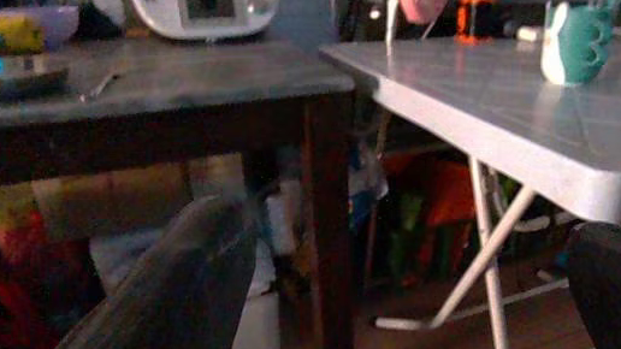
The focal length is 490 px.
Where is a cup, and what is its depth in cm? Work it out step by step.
Position in the image: (578, 30)
Edge pixels: (572, 84), (581, 4)
Size in the image = √((581 - 572)² + (84 - 4)²) = 81 px
Physical size ≈ 9.8 cm
Distance from the camera = focal length × physical size / size in the image = 490 × 9.8 / 81 = 59.3 cm
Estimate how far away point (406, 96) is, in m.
0.66
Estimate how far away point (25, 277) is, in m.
1.09
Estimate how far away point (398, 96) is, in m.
0.68
